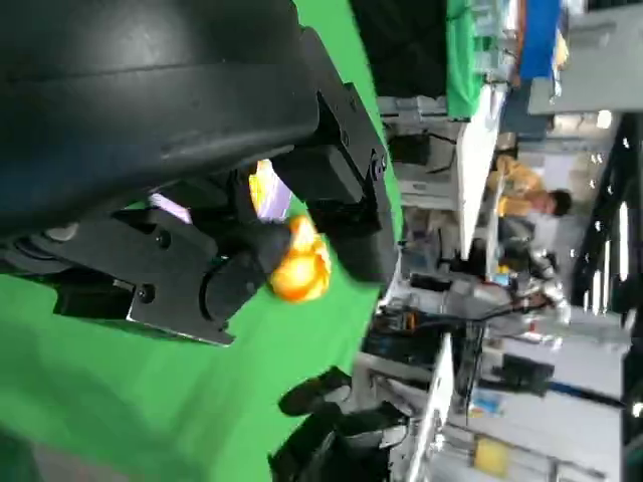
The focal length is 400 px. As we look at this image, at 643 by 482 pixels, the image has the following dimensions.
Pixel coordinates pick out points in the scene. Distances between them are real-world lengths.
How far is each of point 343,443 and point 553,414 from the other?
9.482ft

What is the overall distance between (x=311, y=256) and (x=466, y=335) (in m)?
2.450

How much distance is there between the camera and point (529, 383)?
250.3 centimetres

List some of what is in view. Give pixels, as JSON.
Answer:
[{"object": "person", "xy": [527, 196]}]

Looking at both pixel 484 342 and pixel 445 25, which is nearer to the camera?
pixel 445 25

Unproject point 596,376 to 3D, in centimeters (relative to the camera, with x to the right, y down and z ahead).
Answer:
(179.3, 89.4, 260.6)

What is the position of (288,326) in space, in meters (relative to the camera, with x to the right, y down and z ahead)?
(-0.048, 0.107, 0.502)

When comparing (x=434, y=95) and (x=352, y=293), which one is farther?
(x=434, y=95)

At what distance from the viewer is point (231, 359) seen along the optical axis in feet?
1.349

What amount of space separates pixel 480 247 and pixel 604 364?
1108 millimetres

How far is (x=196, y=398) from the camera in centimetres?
37.1

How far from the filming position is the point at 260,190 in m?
0.405

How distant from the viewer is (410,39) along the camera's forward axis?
0.917 metres

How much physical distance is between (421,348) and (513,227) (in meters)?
1.069

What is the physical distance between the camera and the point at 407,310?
2.870 metres

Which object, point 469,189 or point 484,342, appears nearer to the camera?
point 469,189

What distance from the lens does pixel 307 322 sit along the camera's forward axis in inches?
21.43

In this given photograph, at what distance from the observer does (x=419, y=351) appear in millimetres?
2633
